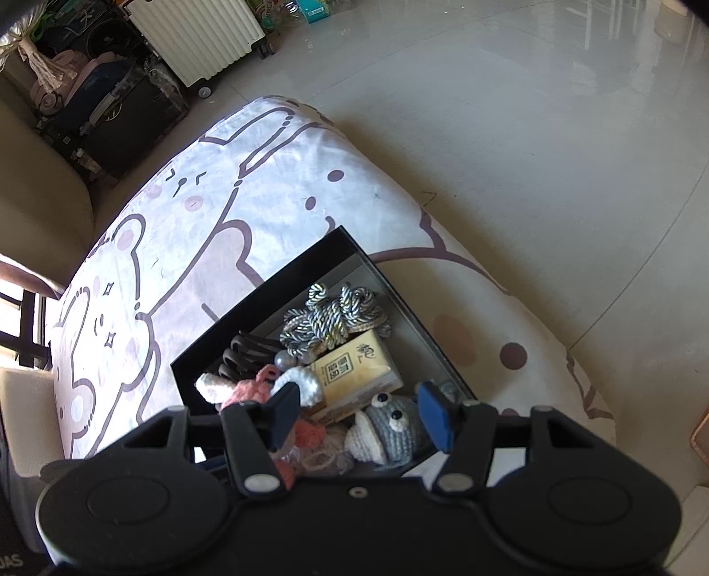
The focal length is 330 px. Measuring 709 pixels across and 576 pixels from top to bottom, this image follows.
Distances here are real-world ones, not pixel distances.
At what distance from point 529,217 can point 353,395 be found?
400mm

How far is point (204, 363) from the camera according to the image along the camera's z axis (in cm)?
28.0

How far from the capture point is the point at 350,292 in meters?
0.25

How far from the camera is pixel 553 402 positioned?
0.23m

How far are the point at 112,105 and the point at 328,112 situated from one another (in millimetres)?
789

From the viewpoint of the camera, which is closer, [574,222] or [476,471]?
[476,471]

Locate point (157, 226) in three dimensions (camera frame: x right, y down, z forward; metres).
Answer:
(-0.320, -0.127, 0.436)

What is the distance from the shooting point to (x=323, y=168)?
36.5 cm

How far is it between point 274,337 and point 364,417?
0.12m

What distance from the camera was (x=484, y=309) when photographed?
0.27 m

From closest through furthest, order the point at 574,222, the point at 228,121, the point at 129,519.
1. the point at 129,519
2. the point at 574,222
3. the point at 228,121

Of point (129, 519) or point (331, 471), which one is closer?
point (129, 519)

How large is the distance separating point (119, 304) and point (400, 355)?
43.0cm

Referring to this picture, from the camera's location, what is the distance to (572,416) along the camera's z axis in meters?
0.22

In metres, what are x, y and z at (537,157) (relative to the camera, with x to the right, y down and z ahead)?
(0.310, -0.262, 0.475)

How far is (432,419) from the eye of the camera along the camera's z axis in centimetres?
11.0

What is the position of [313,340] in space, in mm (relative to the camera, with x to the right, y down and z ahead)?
(-38, 26, 260)

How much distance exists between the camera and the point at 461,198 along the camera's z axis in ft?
1.61

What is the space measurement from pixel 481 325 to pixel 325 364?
0.13 m

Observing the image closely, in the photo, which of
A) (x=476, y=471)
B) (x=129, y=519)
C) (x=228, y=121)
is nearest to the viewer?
(x=129, y=519)

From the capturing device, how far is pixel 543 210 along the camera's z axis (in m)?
0.44

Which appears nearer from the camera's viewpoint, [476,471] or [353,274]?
[476,471]

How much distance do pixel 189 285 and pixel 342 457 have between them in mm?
279
